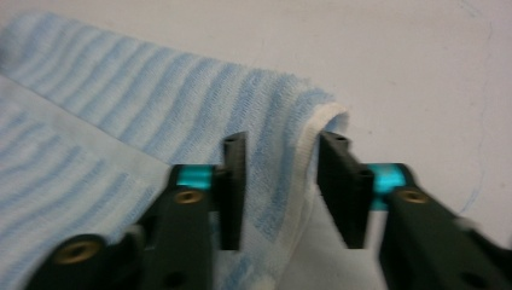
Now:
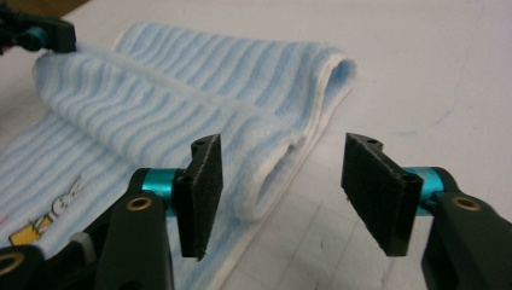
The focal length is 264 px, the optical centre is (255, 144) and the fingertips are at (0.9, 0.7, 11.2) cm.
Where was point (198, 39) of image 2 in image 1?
[119, 47]
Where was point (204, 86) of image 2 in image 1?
[126, 131]
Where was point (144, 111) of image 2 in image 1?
[31, 177]
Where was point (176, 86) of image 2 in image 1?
[85, 131]
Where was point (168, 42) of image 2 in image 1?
[74, 49]
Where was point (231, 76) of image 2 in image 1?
[166, 118]
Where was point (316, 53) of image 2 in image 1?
[293, 98]
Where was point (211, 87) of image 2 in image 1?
[137, 134]
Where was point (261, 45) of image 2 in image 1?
[210, 68]
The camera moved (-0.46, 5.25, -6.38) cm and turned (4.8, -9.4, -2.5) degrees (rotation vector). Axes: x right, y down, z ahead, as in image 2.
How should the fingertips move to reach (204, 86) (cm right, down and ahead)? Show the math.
Match in image 1: (126, 131)
Lens distortion: small
With the camera's turn undone = (126, 131) rotated by (-4.8, 9.4, 2.5) degrees = (176, 149)
Parallax in y = 149 - 86 = 63 px
Pixels from centre = 149 - 144 = 5 px
Depth = (focal length * move down - pixels from centre * move ahead) / parallax = (264 * 5.25 - 5 * (-6.38)) / 63 = (1386 - (-31.9)) / 63 = 1417.9 / 63 = 22.5 cm
Right of the camera = (x - centre x) * depth / focal length = (204 - 255) * 22.5 / 264 = -4.3 cm
Down from the camera = (y - centre y) * depth / focal length = (86 - 144) * 22.5 / 264 = -4.9 cm
From the fingertips = (right, down, depth) - fingertips = (-4.3, -4.9, 22.5) - (0.9, 0.7, 11.2) = (-5.2, -5.6, 11.3) cm
Between the fingers? no
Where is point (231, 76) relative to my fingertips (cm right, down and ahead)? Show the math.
Match in image 1: (166, 118)
Lens distortion: small
With the camera's turn undone = (166, 118) rotated by (-4.8, 9.4, 2.5) degrees = (213, 138)
Parallax in y = 138 - 76 = 62 px
Pixels from centre = 138 - 144 = -6 px
Depth = (focal length * move down - pixels from centre * move ahead) / parallax = (264 * 5.25 - (-6) * (-6.38)) / 62 = (1386 - 38.28) / 62 = 1347.72 / 62 = 21.7 cm
Right of the camera = (x - centre x) * depth / focal length = (231 - 255) * 21.7 / 264 = -2.0 cm
Down from the camera = (y - centre y) * depth / focal length = (76 - 144) * 21.7 / 264 = -5.6 cm
From the fingertips = (right, down, depth) - fingertips = (-2.0, -5.6, 21.7) - (0.9, 0.7, 11.2) = (-2.9, -6.3, 10.5) cm
Between the fingers? no
